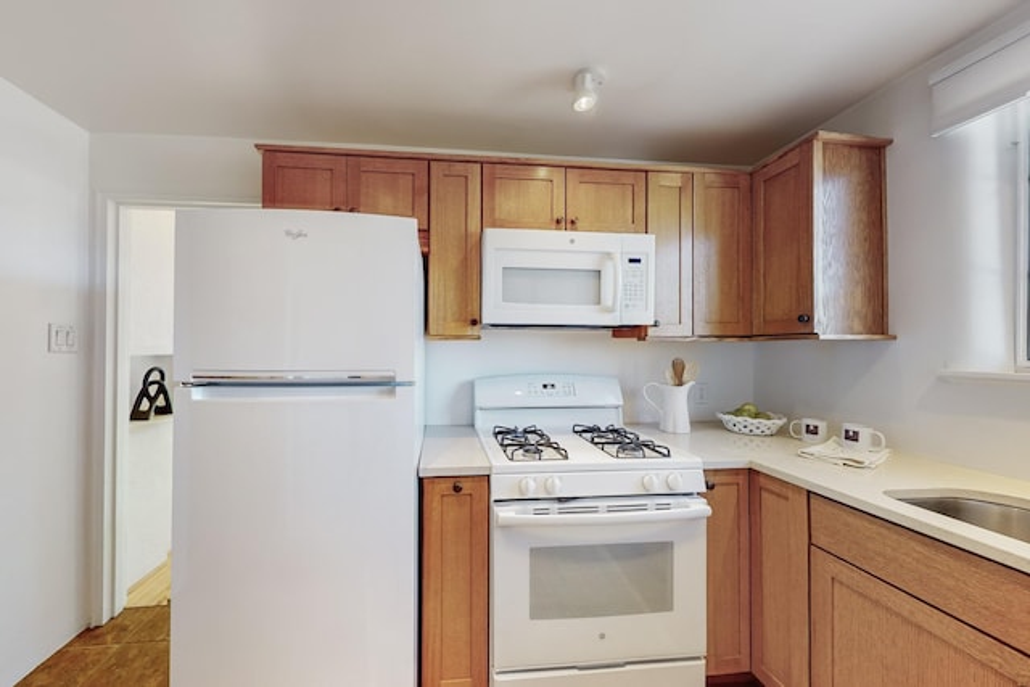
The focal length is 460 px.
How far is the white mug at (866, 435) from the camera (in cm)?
176.0
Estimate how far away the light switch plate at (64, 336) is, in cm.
198.7
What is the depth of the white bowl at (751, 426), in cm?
214.6
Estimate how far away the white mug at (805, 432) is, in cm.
199.4
